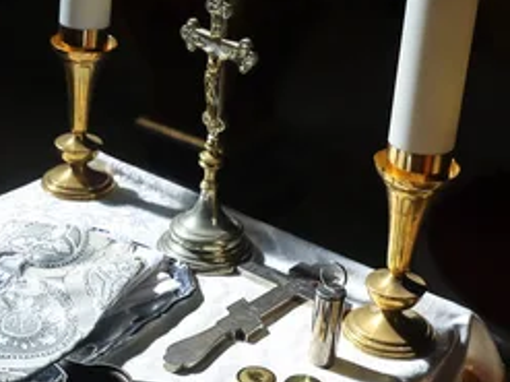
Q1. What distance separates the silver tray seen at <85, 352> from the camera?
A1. around 1.68 metres

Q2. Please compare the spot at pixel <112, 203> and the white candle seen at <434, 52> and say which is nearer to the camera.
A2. the white candle seen at <434, 52>

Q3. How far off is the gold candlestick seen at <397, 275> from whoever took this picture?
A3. around 1.72 metres

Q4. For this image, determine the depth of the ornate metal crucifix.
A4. around 1.83 metres

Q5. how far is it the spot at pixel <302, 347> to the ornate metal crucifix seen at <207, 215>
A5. around 0.19 metres

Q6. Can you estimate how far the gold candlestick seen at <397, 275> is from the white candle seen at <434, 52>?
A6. around 0.21 metres

